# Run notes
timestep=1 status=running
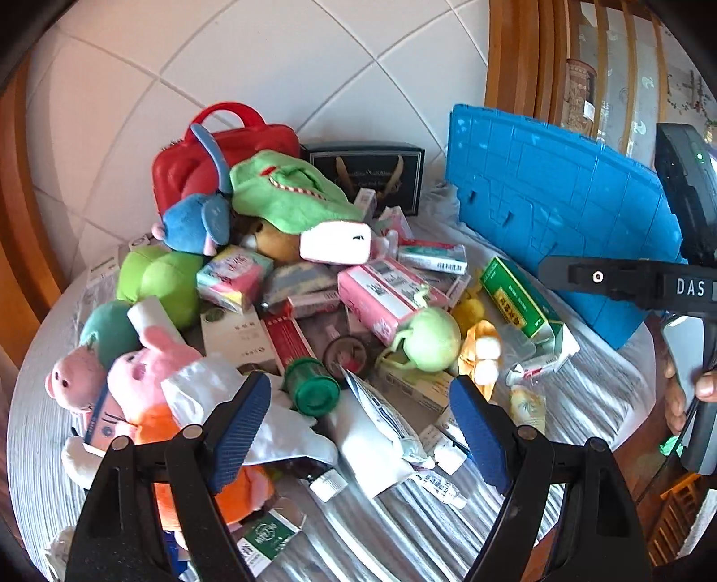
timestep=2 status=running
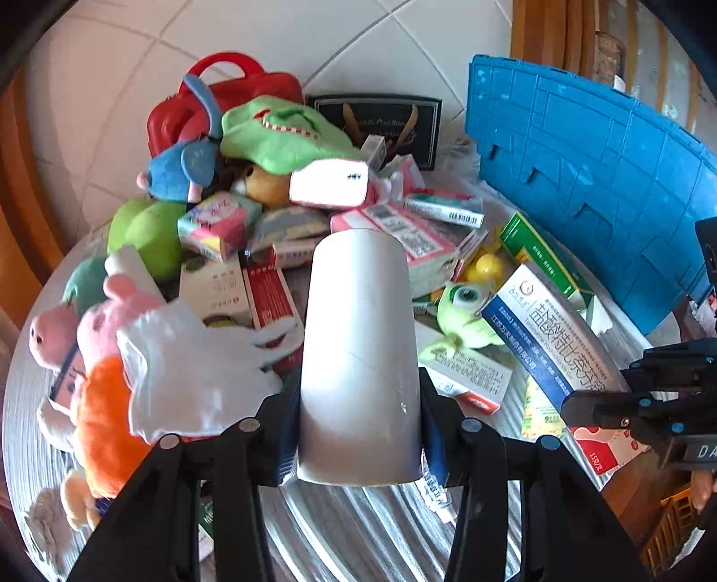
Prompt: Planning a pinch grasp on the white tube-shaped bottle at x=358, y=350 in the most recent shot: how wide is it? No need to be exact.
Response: 4 cm

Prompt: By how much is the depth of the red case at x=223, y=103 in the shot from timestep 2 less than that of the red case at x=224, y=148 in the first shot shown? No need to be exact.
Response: 7 cm

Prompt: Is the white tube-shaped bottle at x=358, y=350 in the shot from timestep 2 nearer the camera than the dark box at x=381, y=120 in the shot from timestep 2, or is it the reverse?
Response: the white tube-shaped bottle

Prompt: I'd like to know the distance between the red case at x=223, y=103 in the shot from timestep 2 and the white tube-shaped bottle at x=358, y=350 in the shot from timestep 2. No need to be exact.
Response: 45 cm

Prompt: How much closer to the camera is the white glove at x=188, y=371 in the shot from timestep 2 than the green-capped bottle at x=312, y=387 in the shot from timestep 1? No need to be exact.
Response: 7 cm

